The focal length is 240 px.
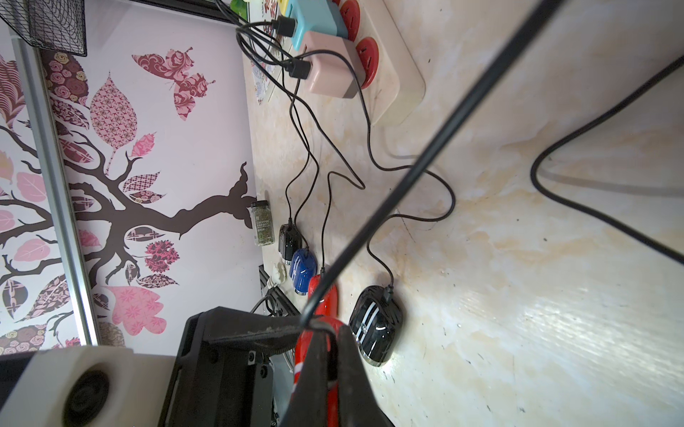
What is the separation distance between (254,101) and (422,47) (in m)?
0.531

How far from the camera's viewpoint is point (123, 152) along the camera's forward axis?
62.1cm

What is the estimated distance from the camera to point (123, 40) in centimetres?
60.5

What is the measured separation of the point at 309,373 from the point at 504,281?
14.9 cm

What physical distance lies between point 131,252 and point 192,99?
428 mm

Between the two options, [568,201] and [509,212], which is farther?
[509,212]

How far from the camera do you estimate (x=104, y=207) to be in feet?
2.001

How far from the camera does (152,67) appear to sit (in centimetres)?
63.8

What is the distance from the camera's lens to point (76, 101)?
570 mm

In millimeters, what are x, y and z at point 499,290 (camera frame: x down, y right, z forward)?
(54, 113, 162)

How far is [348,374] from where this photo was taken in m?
0.071

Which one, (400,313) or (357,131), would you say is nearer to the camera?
(400,313)

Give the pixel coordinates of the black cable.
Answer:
[425, 163]

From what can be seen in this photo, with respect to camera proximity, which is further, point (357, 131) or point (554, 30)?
point (357, 131)

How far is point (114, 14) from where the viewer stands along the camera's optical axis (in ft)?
1.945

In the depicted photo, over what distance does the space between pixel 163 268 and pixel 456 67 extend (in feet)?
2.649

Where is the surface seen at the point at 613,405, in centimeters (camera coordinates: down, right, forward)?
(9.5, 14.2, 12.2)

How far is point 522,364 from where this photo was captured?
0.155m
